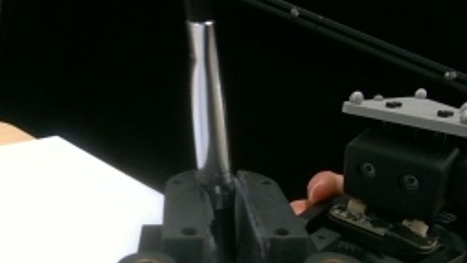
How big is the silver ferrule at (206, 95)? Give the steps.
Actual size ~ 3.9 cm
Edge pixels: (200, 23), (216, 192)
Size in the image = sqrt((216 - 200)**2 + (192 - 23)**2) = 170 px
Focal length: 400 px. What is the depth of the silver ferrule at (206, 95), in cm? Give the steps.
Distance = focal length * actual size / size in the image = 400 * 3.9 / 170 = 9.2 cm
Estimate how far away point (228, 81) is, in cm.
112.6
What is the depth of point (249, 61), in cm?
109.5
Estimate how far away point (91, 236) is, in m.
0.396
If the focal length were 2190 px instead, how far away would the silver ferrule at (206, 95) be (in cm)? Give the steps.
Distance = focal length * actual size / size in the image = 2190 * 3.9 / 170 = 50.2 cm
